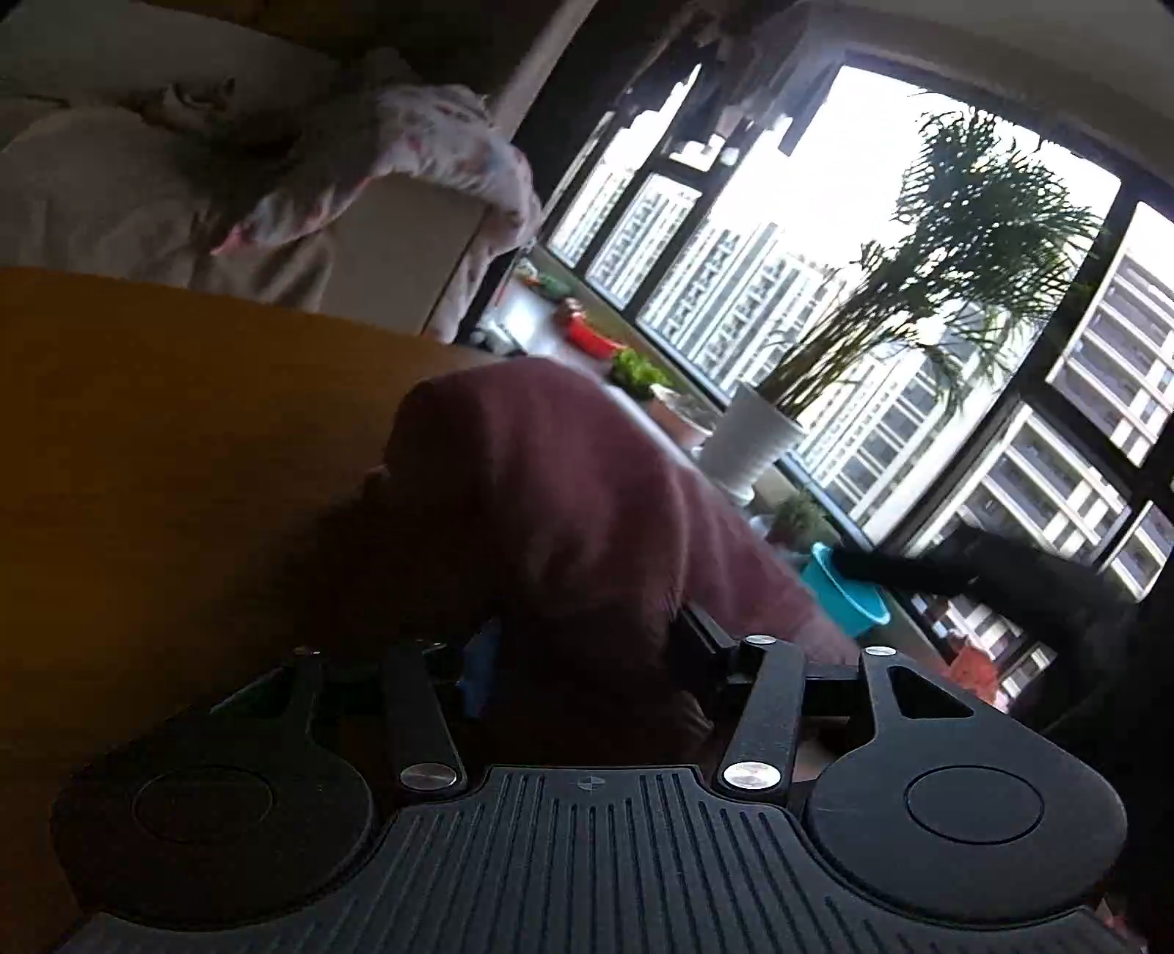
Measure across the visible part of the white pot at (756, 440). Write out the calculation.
Physical size ≈ 26.6 cm
Opposite edges: (718, 421), (771, 466)
Size in the image = √((771 − 718)² + (466 − 421)²) = 70 px
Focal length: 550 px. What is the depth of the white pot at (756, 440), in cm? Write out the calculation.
Distance = focal length × physical size ÷ size in the image = 550 × 26.6 ÷ 70 = 209.0 cm
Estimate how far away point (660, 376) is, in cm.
266.6
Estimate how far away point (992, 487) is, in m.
1.652
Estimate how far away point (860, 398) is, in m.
2.020
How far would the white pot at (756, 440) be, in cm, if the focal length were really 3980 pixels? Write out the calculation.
Distance = focal length × physical size ÷ size in the image = 3980 × 26.6 ÷ 70 = 1512.4 cm
